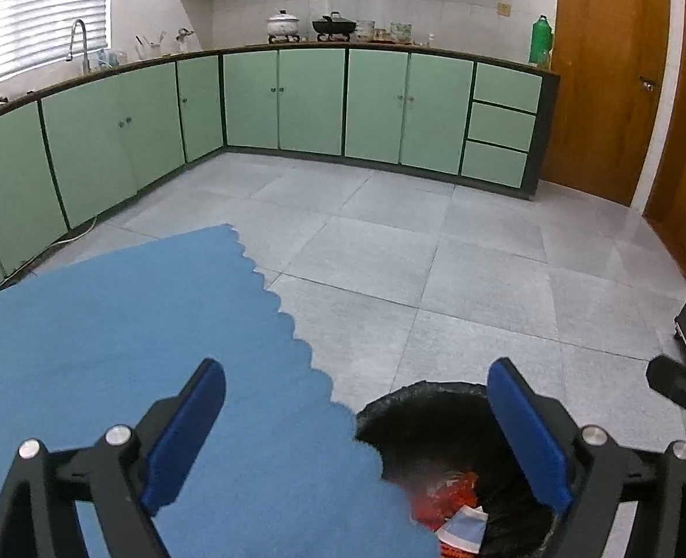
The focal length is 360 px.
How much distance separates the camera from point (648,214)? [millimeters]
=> 1846 millimeters
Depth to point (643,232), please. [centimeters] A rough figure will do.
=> 166 centimeters
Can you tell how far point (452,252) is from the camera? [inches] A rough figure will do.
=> 55 inches
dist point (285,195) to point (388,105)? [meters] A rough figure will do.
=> 0.80 meters
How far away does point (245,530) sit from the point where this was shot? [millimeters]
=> 174 millimeters
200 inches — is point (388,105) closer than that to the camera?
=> yes
